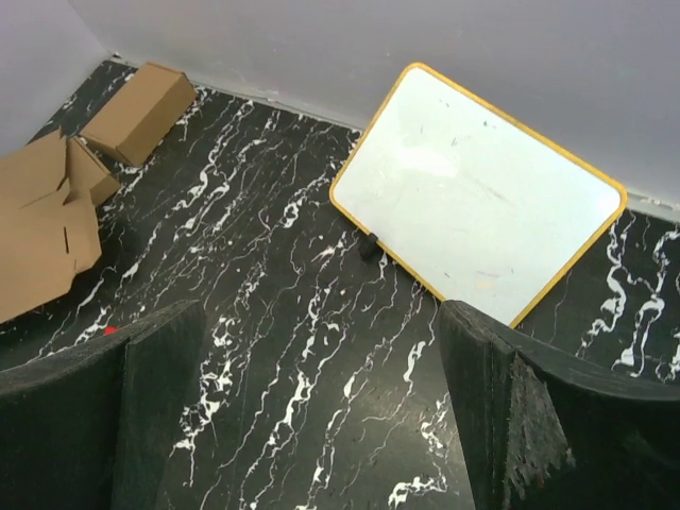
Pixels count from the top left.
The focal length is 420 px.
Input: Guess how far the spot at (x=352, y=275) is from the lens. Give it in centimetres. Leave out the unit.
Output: 56.4
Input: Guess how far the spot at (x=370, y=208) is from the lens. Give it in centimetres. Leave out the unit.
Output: 55.4
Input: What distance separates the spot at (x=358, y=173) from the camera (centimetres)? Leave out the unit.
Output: 56.2
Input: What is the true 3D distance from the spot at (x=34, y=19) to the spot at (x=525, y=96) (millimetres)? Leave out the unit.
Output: 855
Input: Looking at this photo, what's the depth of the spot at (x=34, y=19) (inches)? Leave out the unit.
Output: 29.7
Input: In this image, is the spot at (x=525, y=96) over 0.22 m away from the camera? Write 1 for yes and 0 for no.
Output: 1
